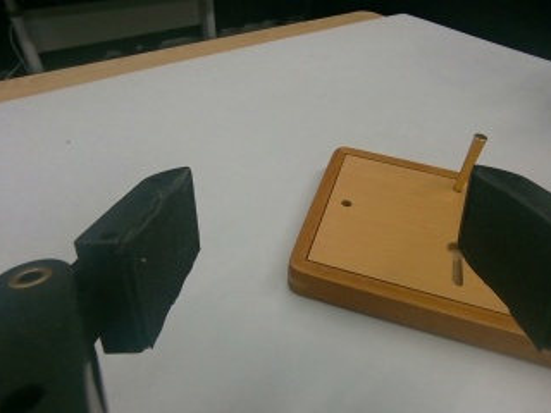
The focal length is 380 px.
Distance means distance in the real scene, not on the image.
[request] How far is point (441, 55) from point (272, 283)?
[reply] Between point (441, 55) and point (272, 283), the distance is 44.2 centimetres.
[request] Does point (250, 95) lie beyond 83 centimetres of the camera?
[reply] no
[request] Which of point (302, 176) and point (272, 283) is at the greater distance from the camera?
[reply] Looking at point (302, 176) and point (272, 283), the one further back is point (302, 176).
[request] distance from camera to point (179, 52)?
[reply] The camera is separated from point (179, 52) by 46.3 centimetres.
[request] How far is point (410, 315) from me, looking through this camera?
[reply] As far as I can tell, point (410, 315) is 18.1 centimetres from the camera.
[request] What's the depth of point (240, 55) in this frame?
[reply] The distance between the camera and point (240, 55) comes out to 45.6 centimetres.
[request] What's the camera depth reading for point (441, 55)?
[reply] From the lens, point (441, 55) is about 49.2 centimetres away.
